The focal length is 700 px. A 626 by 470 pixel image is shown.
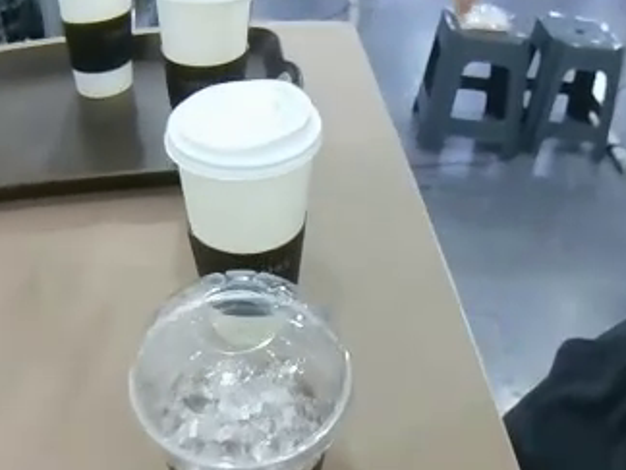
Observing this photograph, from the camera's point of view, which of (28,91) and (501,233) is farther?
(501,233)

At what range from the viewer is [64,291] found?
51.3cm

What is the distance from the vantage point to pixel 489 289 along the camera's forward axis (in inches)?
69.80

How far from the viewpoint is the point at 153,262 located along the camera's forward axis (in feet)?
1.772

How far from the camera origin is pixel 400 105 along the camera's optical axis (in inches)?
96.62

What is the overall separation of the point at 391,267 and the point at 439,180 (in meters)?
1.614

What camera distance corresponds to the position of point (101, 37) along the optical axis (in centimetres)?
67.2

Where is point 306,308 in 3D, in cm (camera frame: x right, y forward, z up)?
(-0.3, 27.8, -2.9)

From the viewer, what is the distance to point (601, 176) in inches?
86.51

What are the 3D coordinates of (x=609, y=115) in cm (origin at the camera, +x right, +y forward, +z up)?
(101.1, 225.6, 43.4)

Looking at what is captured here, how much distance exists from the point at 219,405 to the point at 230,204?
0.530 feet

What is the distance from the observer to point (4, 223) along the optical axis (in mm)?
575

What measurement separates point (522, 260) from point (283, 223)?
5.139 ft

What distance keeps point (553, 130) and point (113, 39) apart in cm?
192.1

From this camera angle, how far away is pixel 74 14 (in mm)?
648

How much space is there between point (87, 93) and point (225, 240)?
39.8 cm

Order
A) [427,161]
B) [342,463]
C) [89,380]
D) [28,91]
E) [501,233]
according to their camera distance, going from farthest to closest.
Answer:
[427,161] → [501,233] → [28,91] → [89,380] → [342,463]

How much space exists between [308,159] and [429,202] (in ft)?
5.500

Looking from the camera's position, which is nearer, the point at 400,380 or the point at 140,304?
the point at 400,380

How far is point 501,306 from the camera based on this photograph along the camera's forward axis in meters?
1.733

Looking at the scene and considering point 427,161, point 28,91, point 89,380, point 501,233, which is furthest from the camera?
point 427,161

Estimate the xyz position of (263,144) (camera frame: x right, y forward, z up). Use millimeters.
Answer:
(-27, 374, 49)

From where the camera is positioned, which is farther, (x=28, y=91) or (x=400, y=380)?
(x=28, y=91)
